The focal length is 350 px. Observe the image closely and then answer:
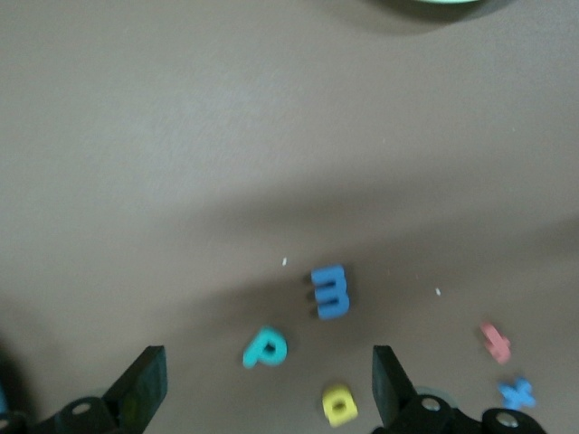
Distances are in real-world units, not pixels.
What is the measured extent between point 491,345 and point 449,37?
23.7 cm

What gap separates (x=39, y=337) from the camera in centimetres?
25.1

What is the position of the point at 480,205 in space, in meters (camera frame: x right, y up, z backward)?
(0.143, 0.012, -0.264)

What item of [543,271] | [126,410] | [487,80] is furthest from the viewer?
[543,271]

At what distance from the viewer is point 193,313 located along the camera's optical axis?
25.8 cm

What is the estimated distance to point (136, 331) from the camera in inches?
10.10

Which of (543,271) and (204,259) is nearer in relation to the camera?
(204,259)

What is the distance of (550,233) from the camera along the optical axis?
272mm

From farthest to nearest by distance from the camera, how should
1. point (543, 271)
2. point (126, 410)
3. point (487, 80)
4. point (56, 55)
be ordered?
1. point (543, 271)
2. point (487, 80)
3. point (56, 55)
4. point (126, 410)

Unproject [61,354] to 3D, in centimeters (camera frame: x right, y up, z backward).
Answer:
(-16.9, -9.8, -25.4)

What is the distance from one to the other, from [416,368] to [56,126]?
31.9 centimetres

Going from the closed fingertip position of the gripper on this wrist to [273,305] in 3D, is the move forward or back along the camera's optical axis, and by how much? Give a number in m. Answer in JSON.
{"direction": "forward", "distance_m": 0.098}

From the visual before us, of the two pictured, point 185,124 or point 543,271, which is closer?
point 185,124

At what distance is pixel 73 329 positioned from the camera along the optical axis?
0.252 meters

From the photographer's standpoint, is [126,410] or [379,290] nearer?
[126,410]

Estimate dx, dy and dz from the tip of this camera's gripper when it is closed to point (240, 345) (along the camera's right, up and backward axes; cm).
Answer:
(-2.9, -3.3, -10.1)

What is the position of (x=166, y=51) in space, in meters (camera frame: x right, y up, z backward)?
(-0.083, 0.111, -0.229)

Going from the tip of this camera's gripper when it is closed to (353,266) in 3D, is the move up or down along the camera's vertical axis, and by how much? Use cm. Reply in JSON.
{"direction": "up", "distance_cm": 2.8}

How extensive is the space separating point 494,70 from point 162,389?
28.7 cm

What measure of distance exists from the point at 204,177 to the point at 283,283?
3.75 inches

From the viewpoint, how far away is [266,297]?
261mm

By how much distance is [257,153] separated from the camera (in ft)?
0.802

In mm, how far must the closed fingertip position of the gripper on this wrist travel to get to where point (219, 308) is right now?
105

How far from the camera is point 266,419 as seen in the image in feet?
0.907

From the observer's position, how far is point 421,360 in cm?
28.0

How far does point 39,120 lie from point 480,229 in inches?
12.67

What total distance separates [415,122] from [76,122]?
0.764 feet
